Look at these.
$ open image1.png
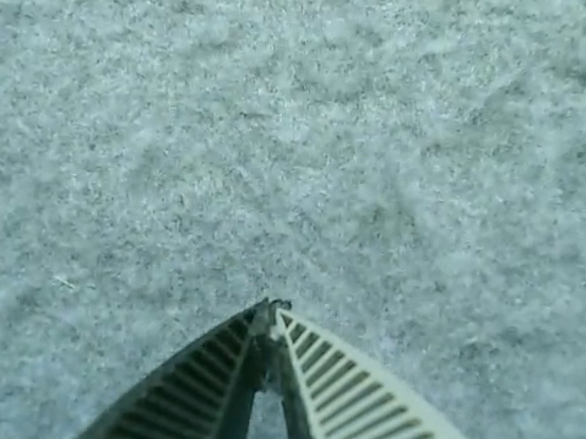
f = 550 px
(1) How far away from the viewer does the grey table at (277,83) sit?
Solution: around 16.5 centimetres
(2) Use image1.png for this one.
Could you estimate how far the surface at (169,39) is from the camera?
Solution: around 16.9 centimetres
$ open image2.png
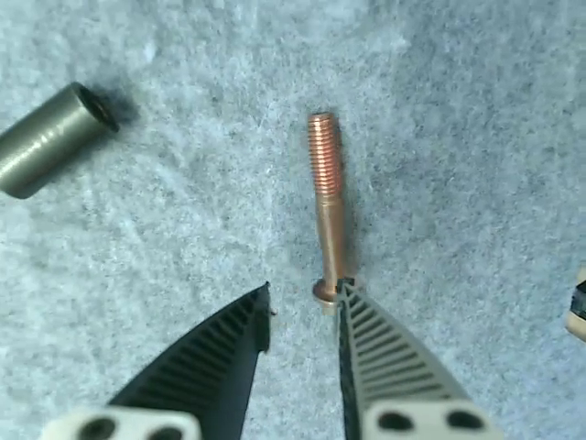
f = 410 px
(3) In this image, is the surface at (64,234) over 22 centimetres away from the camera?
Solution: no
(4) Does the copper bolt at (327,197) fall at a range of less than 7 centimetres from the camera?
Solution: no
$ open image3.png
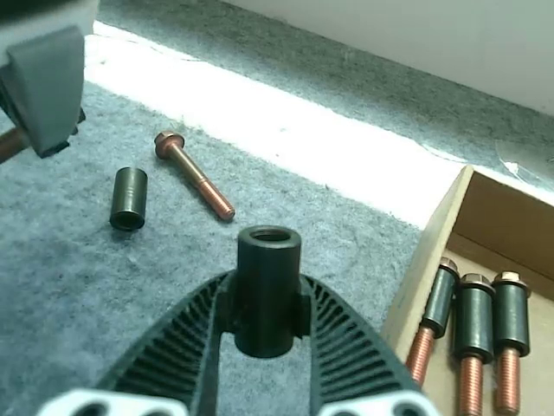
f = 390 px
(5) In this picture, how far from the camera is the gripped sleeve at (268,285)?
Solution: around 10.9 centimetres
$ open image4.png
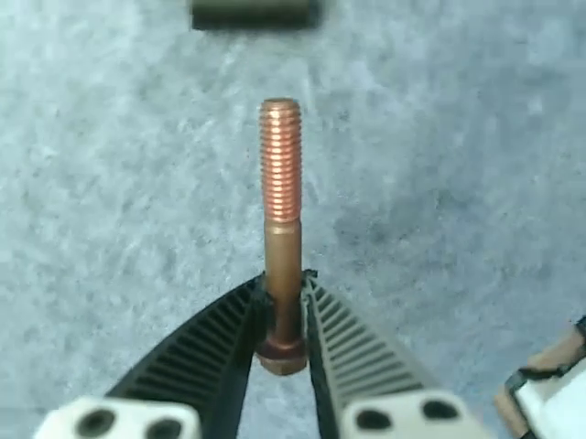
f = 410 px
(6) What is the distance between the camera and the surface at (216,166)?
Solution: around 15.5 centimetres
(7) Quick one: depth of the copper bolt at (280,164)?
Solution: around 9.4 centimetres
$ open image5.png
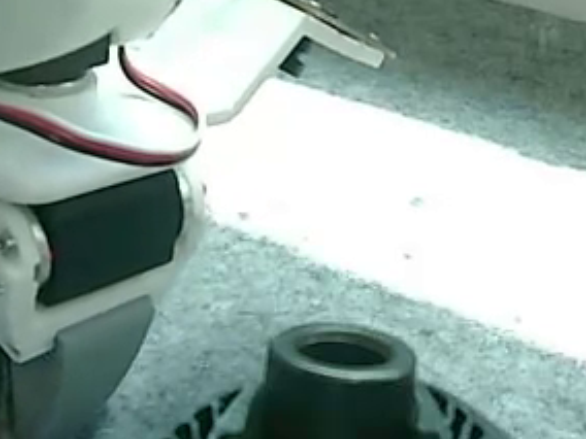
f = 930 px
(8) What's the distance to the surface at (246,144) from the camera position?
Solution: around 36.3 centimetres
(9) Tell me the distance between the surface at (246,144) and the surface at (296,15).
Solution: around 14.7 centimetres
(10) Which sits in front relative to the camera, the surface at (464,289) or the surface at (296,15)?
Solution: the surface at (296,15)
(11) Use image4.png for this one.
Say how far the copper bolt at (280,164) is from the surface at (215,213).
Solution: around 7.7 centimetres
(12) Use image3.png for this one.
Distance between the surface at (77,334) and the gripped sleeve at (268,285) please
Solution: around 12.1 centimetres
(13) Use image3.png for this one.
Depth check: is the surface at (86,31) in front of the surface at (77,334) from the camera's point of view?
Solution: yes
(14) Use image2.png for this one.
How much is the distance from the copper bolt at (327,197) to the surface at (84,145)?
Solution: around 8.0 centimetres
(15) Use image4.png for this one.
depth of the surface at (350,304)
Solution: around 10.5 centimetres
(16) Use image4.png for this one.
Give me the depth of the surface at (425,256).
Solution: around 18.5 centimetres
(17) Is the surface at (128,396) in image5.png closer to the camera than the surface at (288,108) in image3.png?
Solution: yes
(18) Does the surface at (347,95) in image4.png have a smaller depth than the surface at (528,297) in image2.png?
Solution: yes
